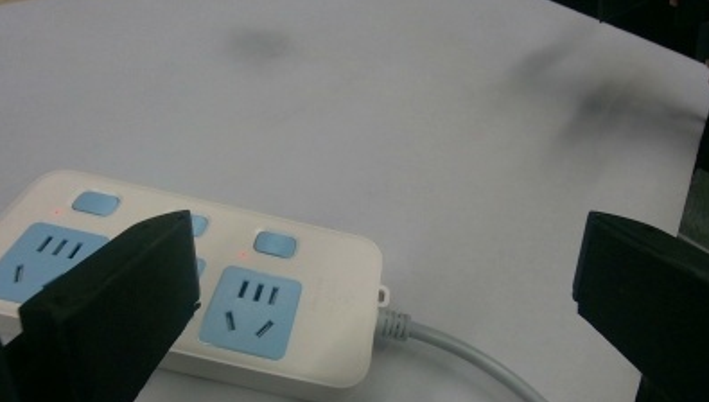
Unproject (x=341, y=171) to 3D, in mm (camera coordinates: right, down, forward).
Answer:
(-8, -19, 255)

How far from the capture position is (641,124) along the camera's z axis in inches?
13.92

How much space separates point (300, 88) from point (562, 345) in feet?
0.795

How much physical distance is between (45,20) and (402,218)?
32.0 centimetres

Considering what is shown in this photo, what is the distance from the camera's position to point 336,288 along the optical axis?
0.563ft

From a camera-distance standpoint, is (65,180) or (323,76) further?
(323,76)

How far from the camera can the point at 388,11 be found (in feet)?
1.342

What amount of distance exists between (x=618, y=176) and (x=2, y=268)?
0.374 meters

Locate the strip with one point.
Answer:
(266, 297)

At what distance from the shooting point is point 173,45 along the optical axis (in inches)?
12.21

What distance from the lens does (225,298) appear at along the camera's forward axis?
161 mm

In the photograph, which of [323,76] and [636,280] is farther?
[323,76]

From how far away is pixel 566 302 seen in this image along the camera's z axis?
0.220 m

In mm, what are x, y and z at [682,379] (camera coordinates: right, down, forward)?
(52, 28, 62)

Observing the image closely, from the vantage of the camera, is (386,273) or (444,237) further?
(444,237)

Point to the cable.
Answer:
[471,359]

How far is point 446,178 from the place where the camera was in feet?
0.877

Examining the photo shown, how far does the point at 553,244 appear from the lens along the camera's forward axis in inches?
9.66
